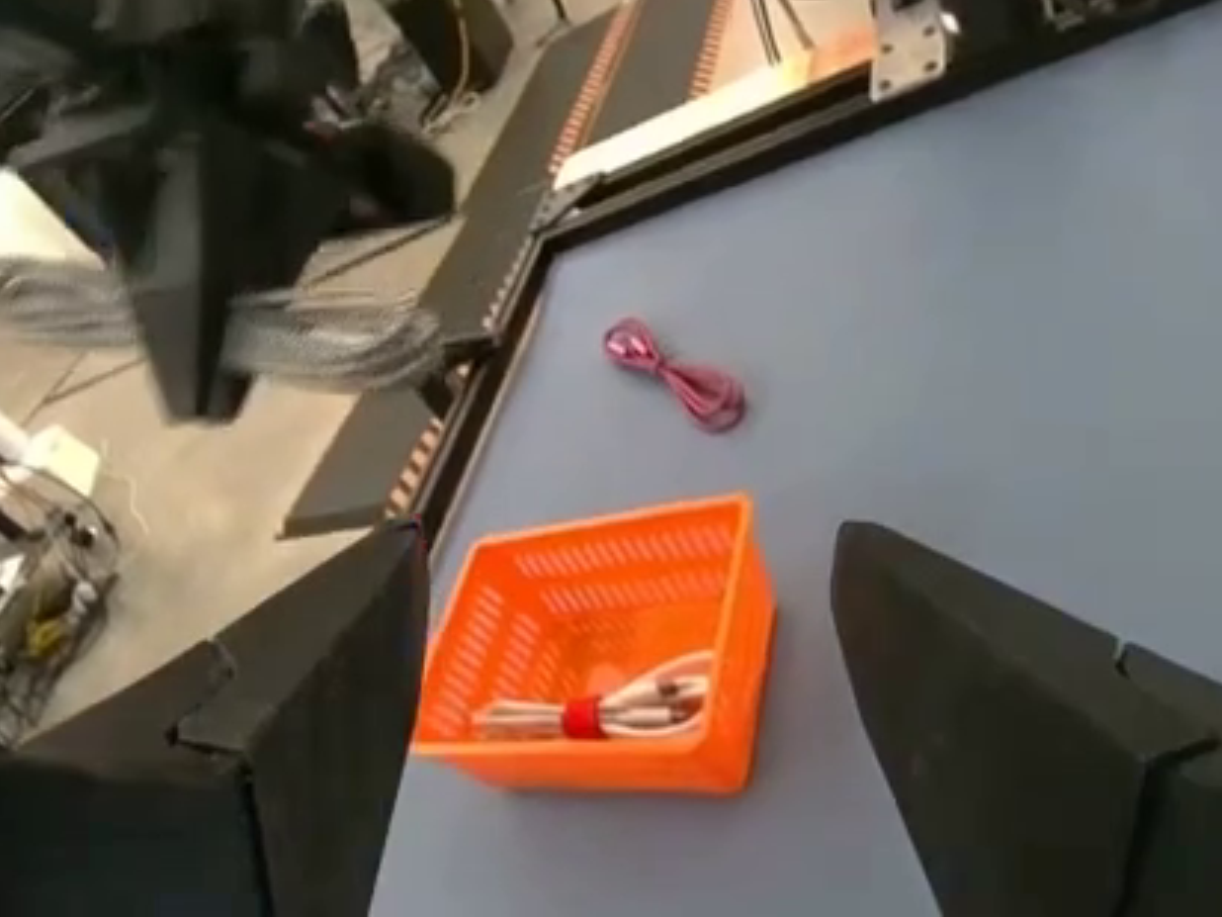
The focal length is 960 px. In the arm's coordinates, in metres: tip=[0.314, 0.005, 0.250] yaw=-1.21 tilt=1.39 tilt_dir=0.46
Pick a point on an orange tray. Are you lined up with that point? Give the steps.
Orange tray: at (600, 648)
Going straight down, the gripper lands: below the image
Offset right in the image ≈ -0.127 m
Offset up in the image ≈ 0.251 m
Image right, in the arm's axes = (cos(yaw), sin(yaw)) = (cos(-1.21), sin(-1.21)) = (0.353, -0.936)
Image up, in the arm's axes = (-sin(yaw), cos(yaw)) = (0.936, 0.353)
Move = offset right × image right + offset up × image up = -0.127 × (0.353, -0.936) + 0.251 × (0.936, 0.353) = (0.190, 0.207) m
New position = tip + move = (0.314, 0.005) + (0.190, 0.207) = (0.504, 0.212) m
Distance to move = √(0.190² + 0.207²) = 0.281 m
Lined up (within 0.02 m)? 0.281 ≥ 0.02, so no
